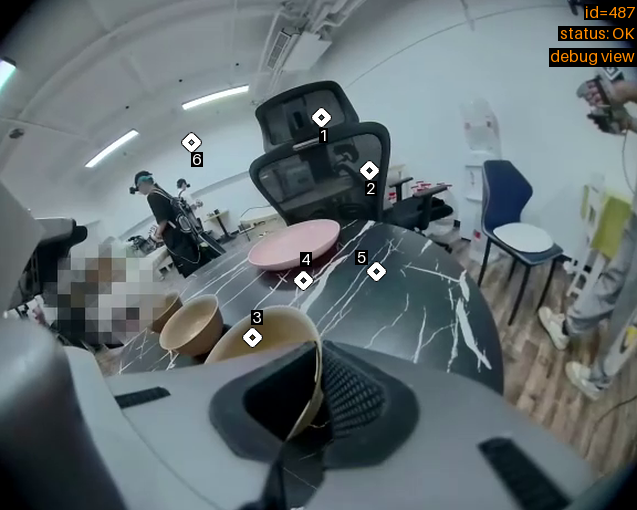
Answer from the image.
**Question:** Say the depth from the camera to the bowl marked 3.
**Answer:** 14.6 centimetres

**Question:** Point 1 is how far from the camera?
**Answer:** 43.3 centimetres

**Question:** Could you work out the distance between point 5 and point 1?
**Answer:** 48.4 centimetres

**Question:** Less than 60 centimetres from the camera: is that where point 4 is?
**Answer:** Yes

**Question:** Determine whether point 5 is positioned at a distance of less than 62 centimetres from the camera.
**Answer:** Yes

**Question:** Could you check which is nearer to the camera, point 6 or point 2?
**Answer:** Point 2

